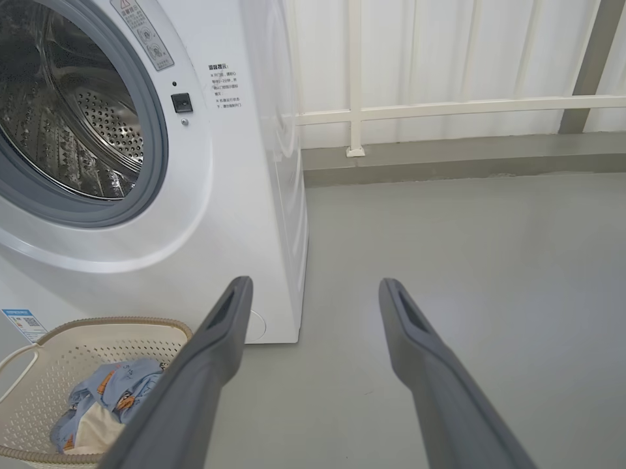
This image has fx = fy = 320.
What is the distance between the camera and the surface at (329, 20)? about 1053 mm
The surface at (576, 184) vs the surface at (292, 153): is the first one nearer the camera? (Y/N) N
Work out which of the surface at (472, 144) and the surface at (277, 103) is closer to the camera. the surface at (277, 103)
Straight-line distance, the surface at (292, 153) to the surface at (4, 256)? about 520 mm
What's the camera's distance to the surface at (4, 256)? about 505 mm
